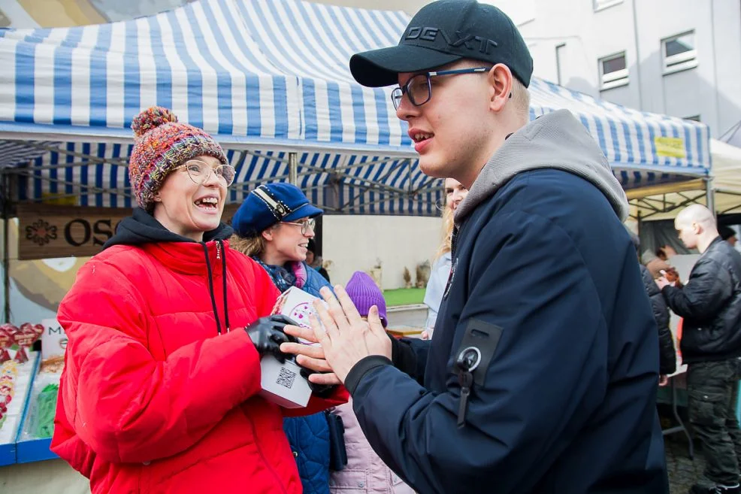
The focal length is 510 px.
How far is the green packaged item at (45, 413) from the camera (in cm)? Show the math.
Opposite edges: (48, 383), (41, 438)
Physical span: about 30.8 cm
Span in the image = sqrt((48 - 41)^2 + (438 - 383)^2) = 55 px
Distance from the camera = focal length * physical span / span in the image = 510 * 30.8 / 55 = 285.6 cm
